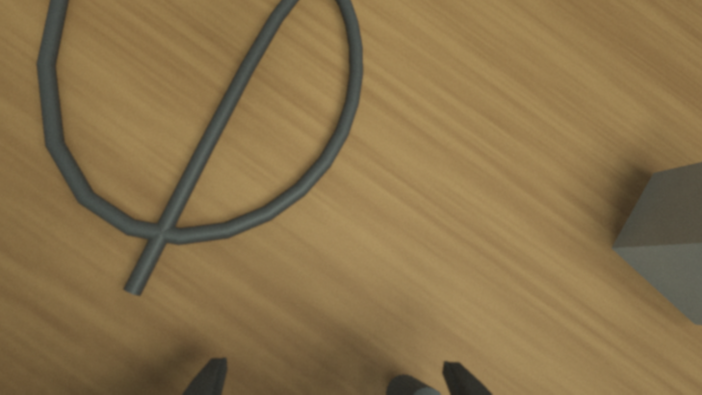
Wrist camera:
### How much left-right adjustment before the fingers are lined up with the spot at pixel column 485, row 161?
0.077 m to the right.

### Relative move from jaws to the spot at pixel column 675, row 151?
0.192 m to the right, 0.045 m up, 0.105 m forward.

### How far sideways must you move the gripper to be aligned with the spot at pixel column 102, row 107?
0.096 m to the left.

### How far in front of the tool tip does the spot at pixel column 485, row 161 sit along the tool axis, ignoring sideways offset?
0.079 m.

